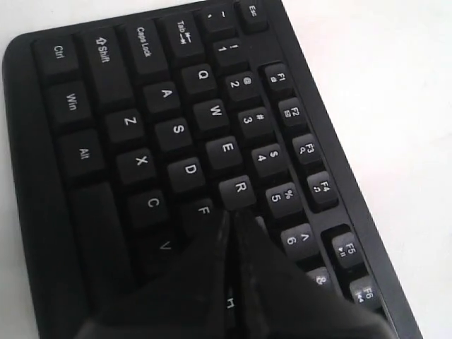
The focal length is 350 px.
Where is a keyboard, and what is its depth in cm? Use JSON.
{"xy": [152, 119], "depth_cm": 15.3}
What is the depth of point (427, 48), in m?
0.22
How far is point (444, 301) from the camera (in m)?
0.18
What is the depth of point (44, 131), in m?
0.15
